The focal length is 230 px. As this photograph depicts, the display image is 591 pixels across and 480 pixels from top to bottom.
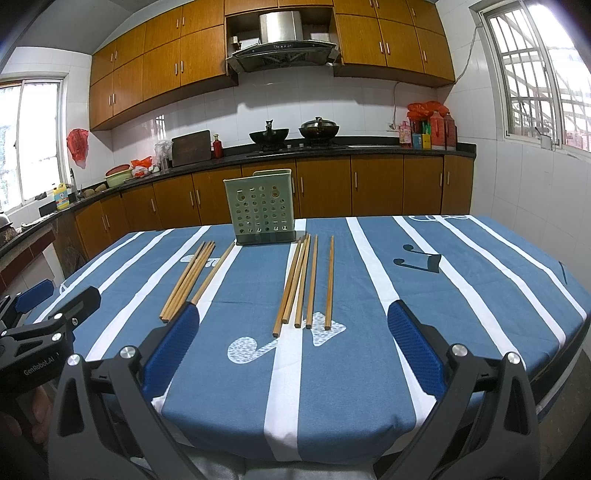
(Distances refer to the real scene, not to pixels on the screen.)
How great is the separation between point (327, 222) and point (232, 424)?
0.493 meters

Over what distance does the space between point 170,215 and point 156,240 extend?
4.116ft

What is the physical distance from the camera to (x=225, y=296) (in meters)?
0.323

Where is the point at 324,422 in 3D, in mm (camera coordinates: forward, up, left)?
(145, -153, -25)

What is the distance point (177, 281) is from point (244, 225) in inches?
7.20

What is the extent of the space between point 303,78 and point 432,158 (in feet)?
4.405

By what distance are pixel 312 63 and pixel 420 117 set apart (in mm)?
1124

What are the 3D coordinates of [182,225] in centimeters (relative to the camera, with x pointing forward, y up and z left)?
(167.5, 12.9, 90.6)

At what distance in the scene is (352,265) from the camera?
1.232 ft

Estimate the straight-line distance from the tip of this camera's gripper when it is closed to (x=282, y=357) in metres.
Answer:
0.125

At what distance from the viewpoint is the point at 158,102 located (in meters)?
1.581

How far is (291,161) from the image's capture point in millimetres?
1503

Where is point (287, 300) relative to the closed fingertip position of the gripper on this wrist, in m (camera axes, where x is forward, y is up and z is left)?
(0.174, -0.044, 0.011)

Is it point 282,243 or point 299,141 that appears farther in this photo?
point 299,141

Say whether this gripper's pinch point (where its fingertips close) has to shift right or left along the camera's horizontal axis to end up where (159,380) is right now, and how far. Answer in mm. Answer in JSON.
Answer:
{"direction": "left", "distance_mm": 54}

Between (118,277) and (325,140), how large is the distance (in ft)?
5.541

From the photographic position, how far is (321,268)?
0.378m

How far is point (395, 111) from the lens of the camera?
1815mm

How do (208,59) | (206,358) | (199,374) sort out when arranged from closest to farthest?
(199,374), (206,358), (208,59)

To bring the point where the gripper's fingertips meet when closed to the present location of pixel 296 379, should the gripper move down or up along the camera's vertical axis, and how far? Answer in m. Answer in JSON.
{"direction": "down", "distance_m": 0.098}

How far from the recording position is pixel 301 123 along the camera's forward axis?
74.54 inches

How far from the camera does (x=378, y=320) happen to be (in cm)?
25.2

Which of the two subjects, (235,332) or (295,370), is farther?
(235,332)

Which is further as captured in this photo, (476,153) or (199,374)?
(476,153)

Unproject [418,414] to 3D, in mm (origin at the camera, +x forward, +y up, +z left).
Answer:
(132, -151, -108)

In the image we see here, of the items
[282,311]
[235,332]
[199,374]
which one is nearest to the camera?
[199,374]

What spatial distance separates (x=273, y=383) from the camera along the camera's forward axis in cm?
18.7
